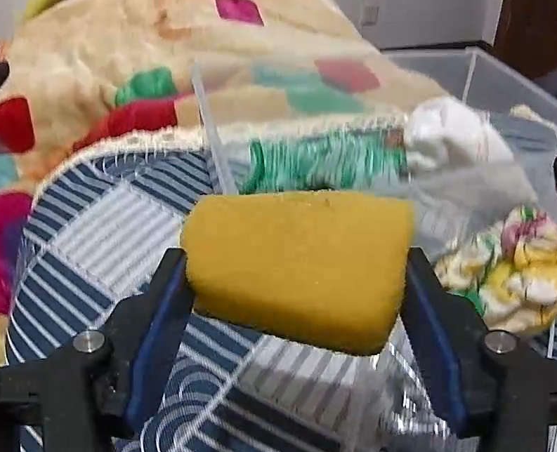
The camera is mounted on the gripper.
Input: Camera-wise, the spot at (148, 239) or the spot at (503, 187), which is closer?
Output: spot at (503, 187)
Input: What is the distance between the camera and the spot at (511, 118), in inches? No need to be exact. Just the number.
Output: 12
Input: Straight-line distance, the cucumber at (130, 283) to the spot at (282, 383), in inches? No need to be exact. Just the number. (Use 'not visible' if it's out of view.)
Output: not visible
Input: Depth-wise, how much farther is the spot at (36, 12) than the white cloth at (449, 133), in inches? No need to be exact. Just the number. (Use 'not visible' if it's out of view.)
Output: 36
Input: Locate a yellow sponge and estimate the distance from the camera (inches). (Use 'not visible' if it's out of view.)
Output: (297, 268), 4 in
